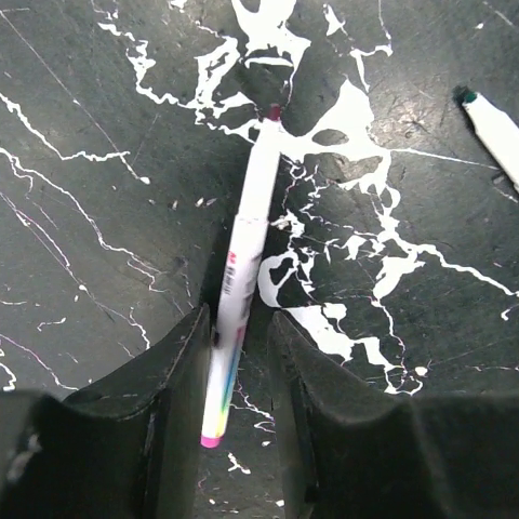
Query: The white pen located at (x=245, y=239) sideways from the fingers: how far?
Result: right by 0.1 inches
